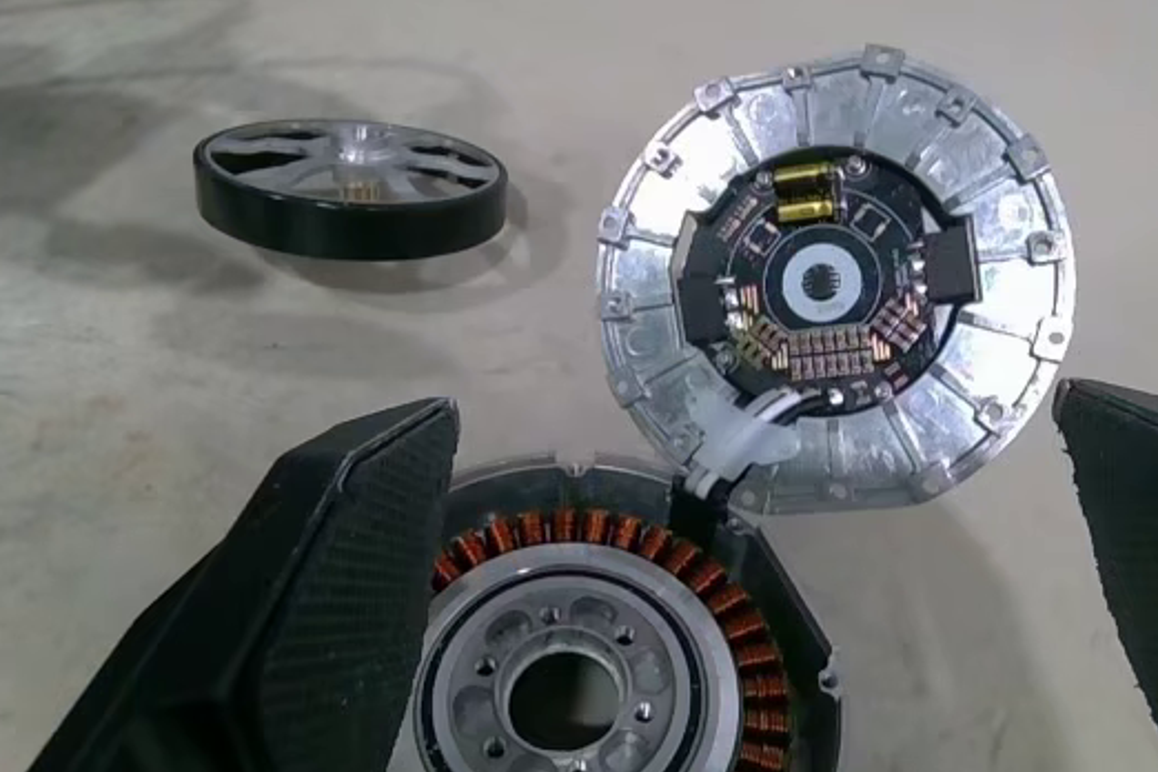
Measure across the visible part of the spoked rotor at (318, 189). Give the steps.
True size ≈ 8.3 cm
Edges: (196, 189), (506, 189)
Size in the image = 506 − 196 = 310 px
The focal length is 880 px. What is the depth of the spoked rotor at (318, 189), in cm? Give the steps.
Distance from the camera = focal length × true size ÷ size in the image = 880 × 8.3 ÷ 310 = 23.6 cm
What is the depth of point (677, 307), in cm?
14.7
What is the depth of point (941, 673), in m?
0.167
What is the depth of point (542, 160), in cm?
29.3
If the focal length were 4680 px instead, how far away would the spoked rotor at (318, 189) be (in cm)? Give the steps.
Distance from the camera = focal length × true size ÷ size in the image = 4680 × 8.3 ÷ 310 = 125.3 cm
